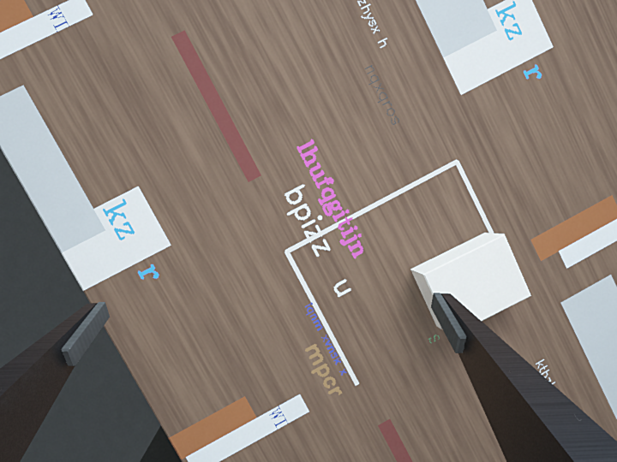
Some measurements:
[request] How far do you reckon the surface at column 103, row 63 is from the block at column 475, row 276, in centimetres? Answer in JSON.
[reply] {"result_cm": 32.2}
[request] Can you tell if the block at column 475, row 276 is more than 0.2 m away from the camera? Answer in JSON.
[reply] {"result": true}
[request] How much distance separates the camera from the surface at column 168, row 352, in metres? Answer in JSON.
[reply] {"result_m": 0.285}
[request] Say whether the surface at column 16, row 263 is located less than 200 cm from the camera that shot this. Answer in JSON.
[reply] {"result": true}
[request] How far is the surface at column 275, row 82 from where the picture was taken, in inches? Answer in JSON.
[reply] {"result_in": 11.2}
